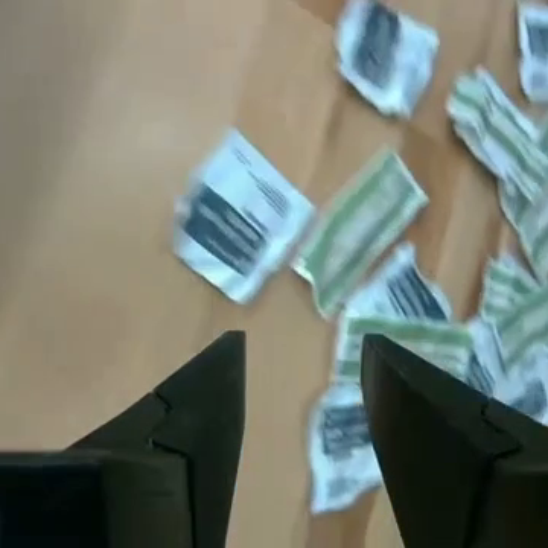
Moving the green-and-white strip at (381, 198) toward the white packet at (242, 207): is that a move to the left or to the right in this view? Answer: left
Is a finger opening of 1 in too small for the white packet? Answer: yes
